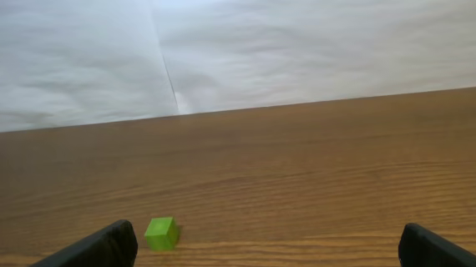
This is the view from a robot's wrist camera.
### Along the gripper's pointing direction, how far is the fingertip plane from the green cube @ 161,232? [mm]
Around 159 mm.

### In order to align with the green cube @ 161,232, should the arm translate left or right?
Left.

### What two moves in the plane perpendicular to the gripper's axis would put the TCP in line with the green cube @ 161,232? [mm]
Left 124 mm, down 156 mm.

